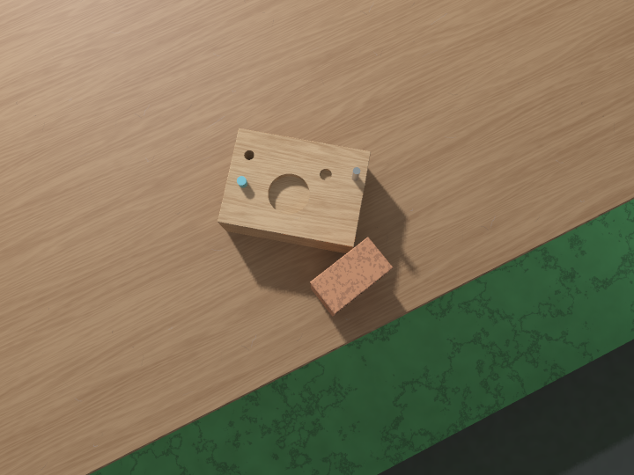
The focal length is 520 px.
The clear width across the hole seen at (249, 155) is 1.2 centimeters.
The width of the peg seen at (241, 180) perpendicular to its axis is 1.1 centimeters.
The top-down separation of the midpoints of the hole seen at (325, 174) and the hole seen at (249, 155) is 9.0 centimeters.
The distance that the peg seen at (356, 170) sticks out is 2.5 centimeters.
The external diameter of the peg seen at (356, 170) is 0.8 centimeters.
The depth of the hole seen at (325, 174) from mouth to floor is 0.6 centimeters.
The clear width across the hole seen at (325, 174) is 1.4 centimeters.
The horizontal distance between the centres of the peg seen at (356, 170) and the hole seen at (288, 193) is 7.7 centimeters.
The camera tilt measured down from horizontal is 80 degrees.
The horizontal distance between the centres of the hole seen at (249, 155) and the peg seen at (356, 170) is 12.4 centimeters.
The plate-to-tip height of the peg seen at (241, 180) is 1.1 centimeters.
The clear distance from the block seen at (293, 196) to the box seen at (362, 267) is 0.4 centimeters.
